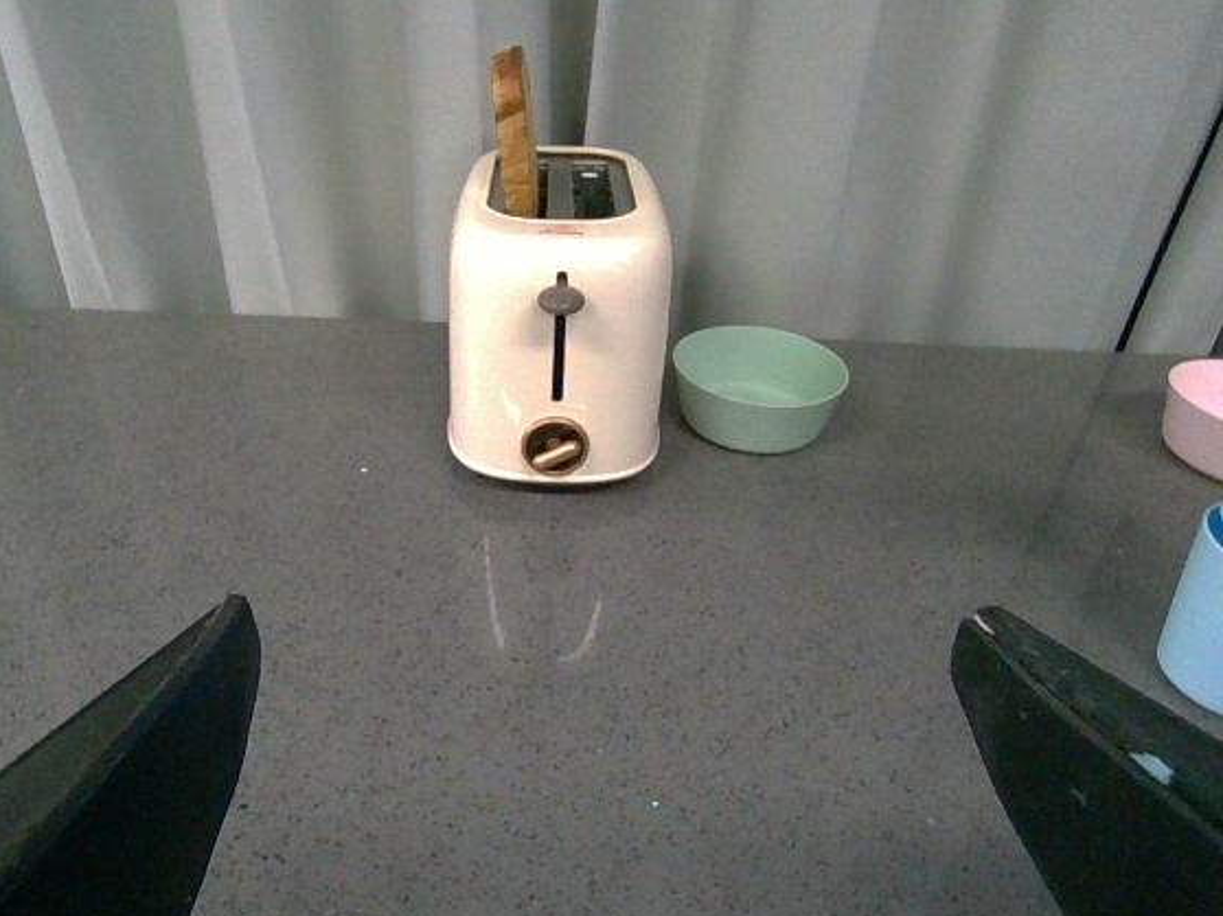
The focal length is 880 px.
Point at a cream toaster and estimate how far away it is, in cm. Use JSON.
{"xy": [557, 294], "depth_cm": 45.4}
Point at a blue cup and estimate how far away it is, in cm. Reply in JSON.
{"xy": [1191, 638], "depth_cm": 41.1}
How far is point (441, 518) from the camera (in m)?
0.53
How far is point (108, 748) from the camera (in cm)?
7.3
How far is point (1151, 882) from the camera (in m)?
0.07
